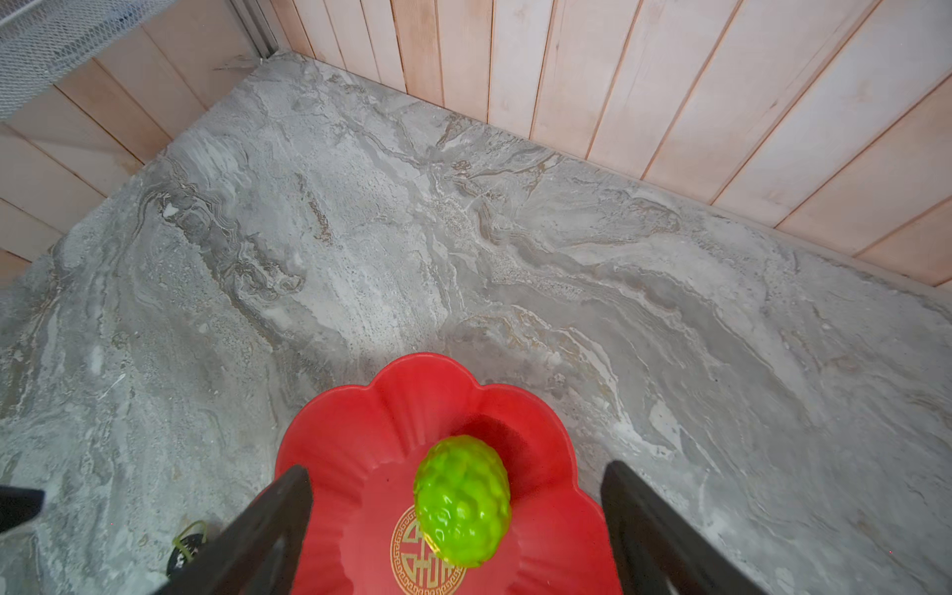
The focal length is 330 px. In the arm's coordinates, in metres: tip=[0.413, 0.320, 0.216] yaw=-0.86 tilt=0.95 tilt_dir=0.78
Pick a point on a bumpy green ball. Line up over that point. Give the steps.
Bumpy green ball: at (462, 499)
Where the gripper would land: (470, 478)
Gap right in the image ≈ -0.005 m
Gap up in the image ≈ -0.010 m
Image right, in the arm's axes = (cos(yaw), sin(yaw)) = (cos(-0.86), sin(-0.86)) = (0.652, -0.758)
Image up, in the arm's axes = (-sin(yaw), cos(yaw)) = (0.758, 0.652)
Move = gap right × image right + gap up × image up = -0.005 × (0.652, -0.758) + (-0.010) × (0.758, 0.652) = (-0.011, -0.003) m
Target = tip + move = (0.413, 0.320) + (-0.011, -0.003) = (0.402, 0.317) m
Distance to move = √((-0.011)² + (-0.003)²) = 0.011 m
Already lined up (within 0.02 m)? 0.011 < 0.02, so yes
